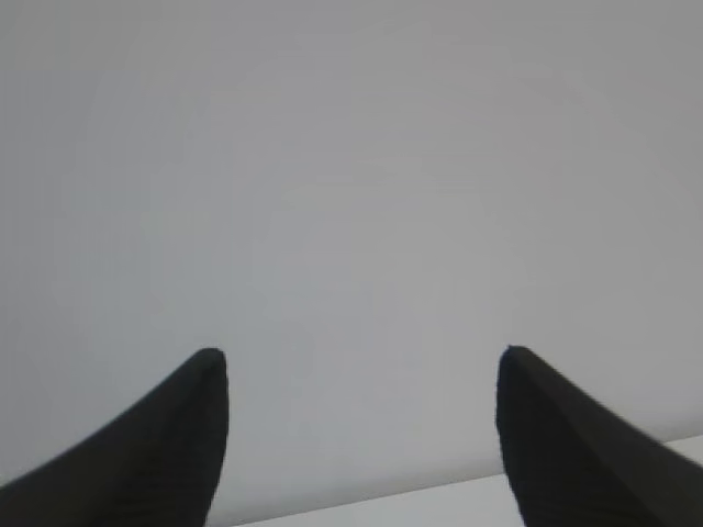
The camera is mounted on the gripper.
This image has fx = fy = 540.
What's the extra depth of the point at (626, 392) beyond the point at (147, 110)? Round it. about 15 centimetres
What's the extra depth of the point at (390, 292) beyond the point at (460, 85)? Round it. about 6 centimetres
Give me the range from the camera to the point at (519, 30). Round it. about 38 centimetres
From the camera, how far is the point at (586, 60)? Round it. about 40 centimetres
How far away from the viewer does the point at (2, 249) sit? Round it. about 41 centimetres
